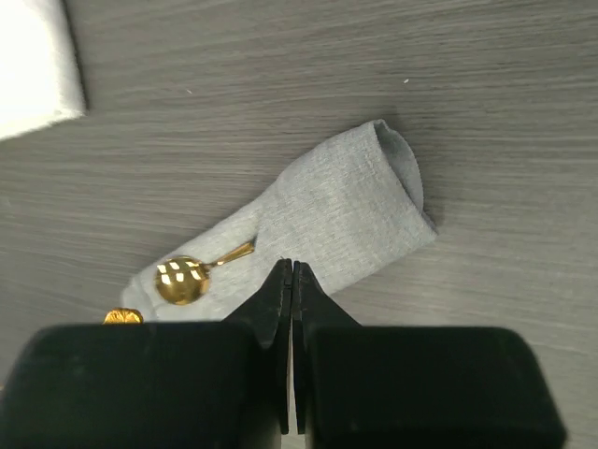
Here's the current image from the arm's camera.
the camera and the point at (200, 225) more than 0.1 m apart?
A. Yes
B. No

A

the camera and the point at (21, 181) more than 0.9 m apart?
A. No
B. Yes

A

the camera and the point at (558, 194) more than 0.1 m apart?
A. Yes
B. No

A

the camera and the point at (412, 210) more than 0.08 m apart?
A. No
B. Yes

B

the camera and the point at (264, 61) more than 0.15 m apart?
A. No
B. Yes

B

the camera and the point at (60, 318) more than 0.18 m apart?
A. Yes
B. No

A

